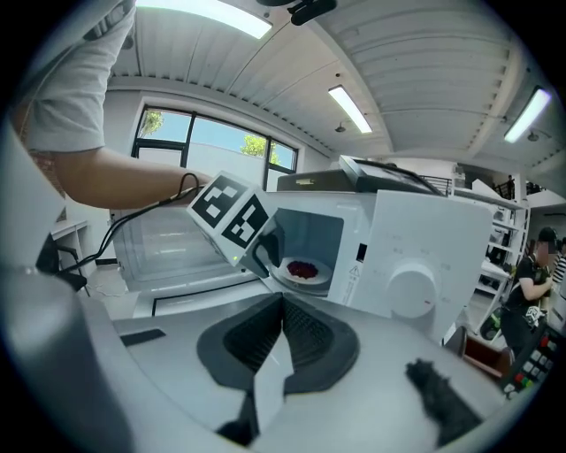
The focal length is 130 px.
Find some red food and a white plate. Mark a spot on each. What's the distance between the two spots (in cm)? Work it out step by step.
Red food: pixel (302, 269), depth ≈ 35.2 cm
White plate: pixel (323, 276), depth ≈ 32.4 cm
Difference across the image ≈ 5.3 cm
Depth difference = 35.2 - 32.4 = 2.8 cm
Straight-line distance = √(difference across the image² + depth difference²) = √(5.3² + 2.8²) = 6.0 cm
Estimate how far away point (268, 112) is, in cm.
210.0
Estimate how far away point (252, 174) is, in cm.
263.7
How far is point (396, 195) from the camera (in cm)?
8.6
